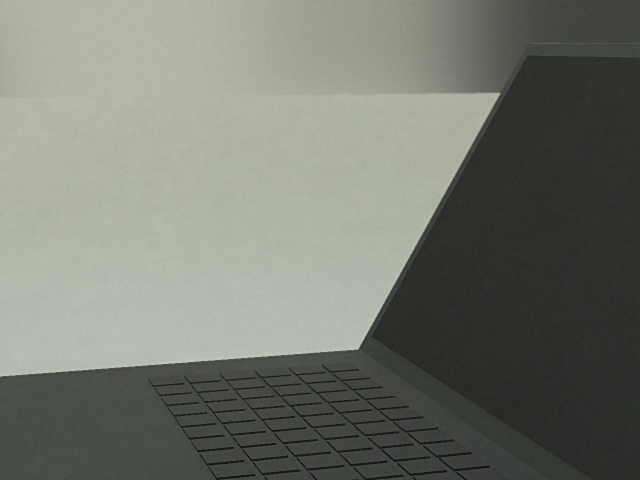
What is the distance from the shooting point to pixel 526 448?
55.5cm

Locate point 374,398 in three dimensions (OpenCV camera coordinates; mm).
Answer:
(27, 78, 650)

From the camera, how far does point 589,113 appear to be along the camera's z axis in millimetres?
653

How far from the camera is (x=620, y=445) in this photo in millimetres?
499

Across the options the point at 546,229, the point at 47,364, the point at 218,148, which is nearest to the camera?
the point at 546,229

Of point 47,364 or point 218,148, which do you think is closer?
point 47,364

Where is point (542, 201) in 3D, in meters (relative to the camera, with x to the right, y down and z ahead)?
(0.110, -0.019, 0.650)

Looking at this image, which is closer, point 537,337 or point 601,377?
point 601,377

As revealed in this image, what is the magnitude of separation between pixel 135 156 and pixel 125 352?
4.666 ft

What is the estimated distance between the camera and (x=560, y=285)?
1.953 ft

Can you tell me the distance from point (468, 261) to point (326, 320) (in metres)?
0.221

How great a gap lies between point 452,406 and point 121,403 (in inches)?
6.35

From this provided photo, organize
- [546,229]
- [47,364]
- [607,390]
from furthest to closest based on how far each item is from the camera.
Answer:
1. [47,364]
2. [546,229]
3. [607,390]

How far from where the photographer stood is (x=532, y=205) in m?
0.657

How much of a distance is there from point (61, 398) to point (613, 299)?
0.909ft

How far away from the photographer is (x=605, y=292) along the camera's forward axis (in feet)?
1.837

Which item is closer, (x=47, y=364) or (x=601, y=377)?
(x=601, y=377)

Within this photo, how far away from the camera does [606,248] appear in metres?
0.577

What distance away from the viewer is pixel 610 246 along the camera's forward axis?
0.575m

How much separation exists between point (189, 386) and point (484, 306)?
156mm

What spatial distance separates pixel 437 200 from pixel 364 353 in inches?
32.82

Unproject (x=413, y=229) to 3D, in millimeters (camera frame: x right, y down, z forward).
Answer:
(94, -11, 1324)

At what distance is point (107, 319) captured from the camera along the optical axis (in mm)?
901
